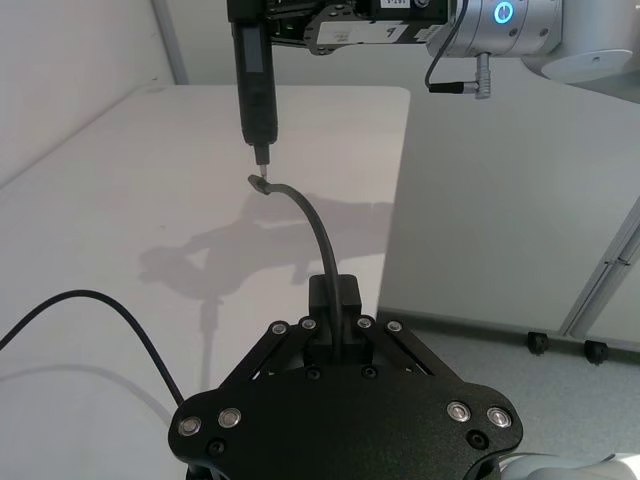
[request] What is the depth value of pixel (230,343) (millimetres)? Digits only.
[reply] 306
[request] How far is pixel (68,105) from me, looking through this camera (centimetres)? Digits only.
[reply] 58.6
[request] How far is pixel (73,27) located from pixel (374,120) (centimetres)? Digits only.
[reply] 46.3
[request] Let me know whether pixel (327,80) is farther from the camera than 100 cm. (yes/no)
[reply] No
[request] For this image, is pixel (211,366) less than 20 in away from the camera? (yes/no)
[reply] Yes
